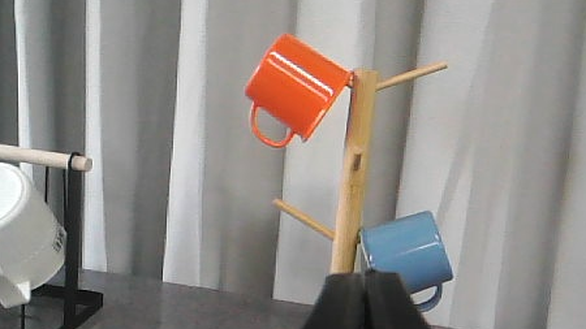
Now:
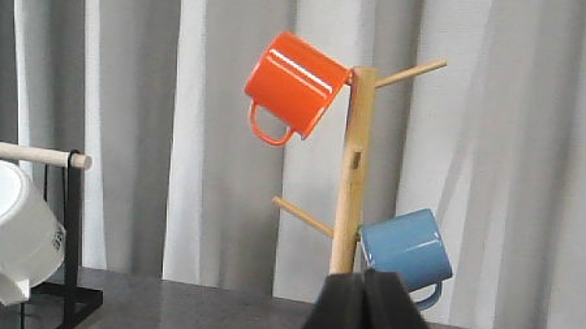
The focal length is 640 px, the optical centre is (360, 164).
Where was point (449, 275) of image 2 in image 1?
[450, 277]
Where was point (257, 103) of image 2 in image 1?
[257, 105]
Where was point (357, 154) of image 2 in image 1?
[357, 156]
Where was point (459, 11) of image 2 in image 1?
[459, 13]
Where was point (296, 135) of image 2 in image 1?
[296, 138]
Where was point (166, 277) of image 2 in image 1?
[166, 279]
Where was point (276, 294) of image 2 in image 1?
[277, 296]
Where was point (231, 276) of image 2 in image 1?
[231, 278]
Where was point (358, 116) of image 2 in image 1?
[359, 118]
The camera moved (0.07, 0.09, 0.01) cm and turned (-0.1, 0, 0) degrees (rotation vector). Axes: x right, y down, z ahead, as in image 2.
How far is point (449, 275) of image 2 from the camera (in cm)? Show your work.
Same point in image 1: (450, 277)
Lens distortion: small
Without the rotation = (450, 277) rotated by (0.1, 0, 0) degrees = (450, 276)
Disparity in x = 450 - 449 = 1 px, too small to triangulate
Depth ≈ 57.5 cm
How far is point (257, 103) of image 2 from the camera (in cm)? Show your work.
Same point in image 1: (257, 105)
Lens distortion: small
Without the rotation = (257, 105) rotated by (0.1, 0, 0) degrees = (257, 104)
Disparity in y = 104 - 103 = 1 px, too small to triangulate
Depth ≈ 55.1 cm
